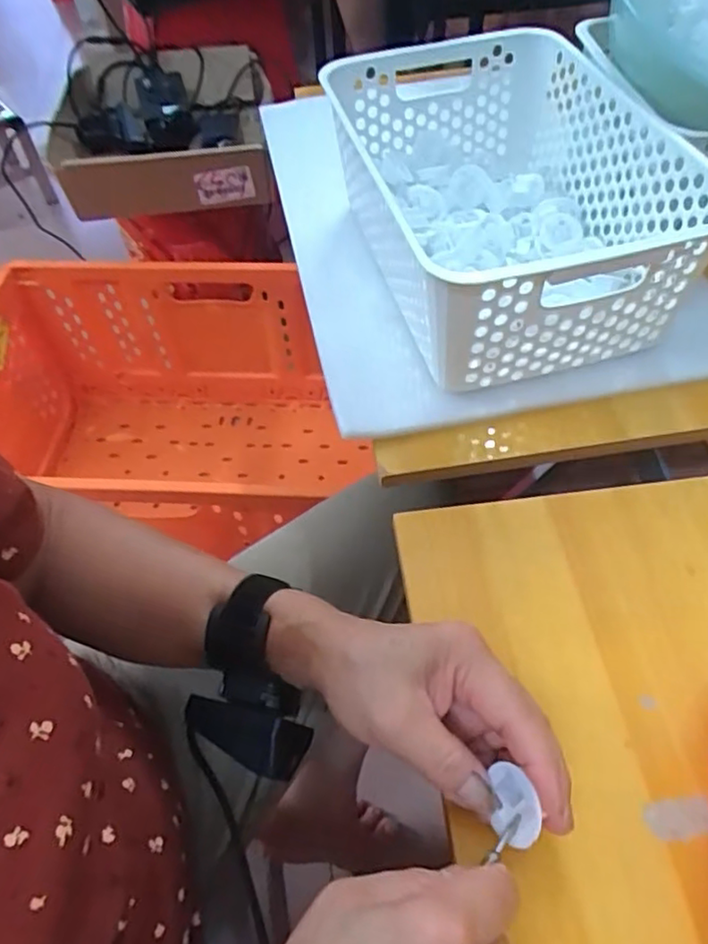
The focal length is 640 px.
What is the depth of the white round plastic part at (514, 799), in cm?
27.3
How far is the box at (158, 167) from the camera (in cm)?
90.9
